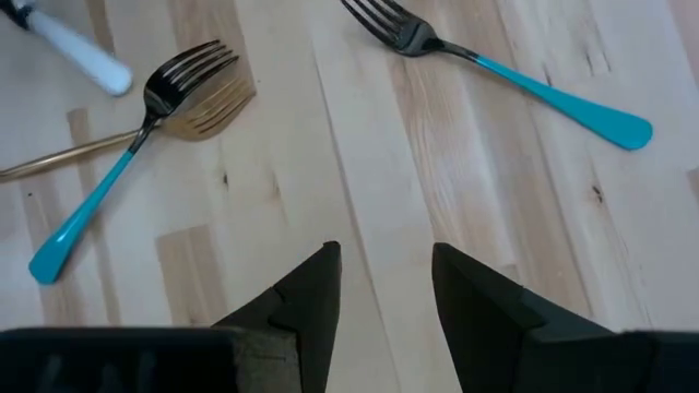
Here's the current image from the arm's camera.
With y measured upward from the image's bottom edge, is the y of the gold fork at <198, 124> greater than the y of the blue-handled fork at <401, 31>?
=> No
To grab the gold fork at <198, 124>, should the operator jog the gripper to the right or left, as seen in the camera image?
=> Left
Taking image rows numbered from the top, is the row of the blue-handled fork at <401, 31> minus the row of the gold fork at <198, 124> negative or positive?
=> Negative
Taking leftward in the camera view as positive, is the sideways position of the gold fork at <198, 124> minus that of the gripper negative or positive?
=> Positive
